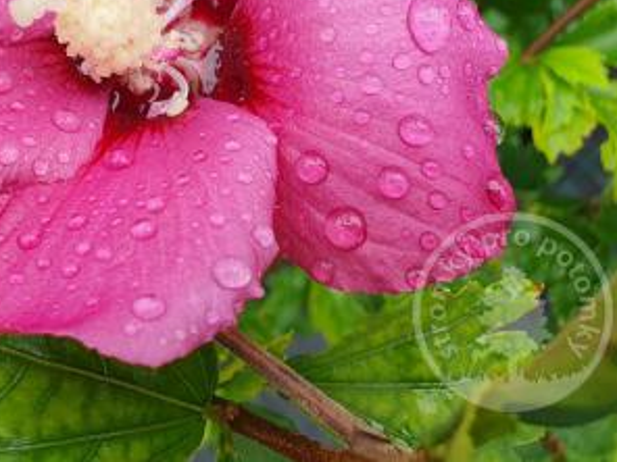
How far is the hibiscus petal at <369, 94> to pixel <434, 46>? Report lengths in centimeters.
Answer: 1.0 centimeters.
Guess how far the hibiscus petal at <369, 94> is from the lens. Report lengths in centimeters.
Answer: 22.1 centimeters.
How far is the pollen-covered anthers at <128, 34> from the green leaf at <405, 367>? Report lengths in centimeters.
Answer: 7.6 centimeters.
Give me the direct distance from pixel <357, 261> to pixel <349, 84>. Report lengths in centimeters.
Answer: 2.2 centimeters.
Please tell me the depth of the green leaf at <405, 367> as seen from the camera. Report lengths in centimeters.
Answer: 27.8 centimeters.
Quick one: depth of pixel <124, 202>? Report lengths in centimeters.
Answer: 22.3 centimeters.
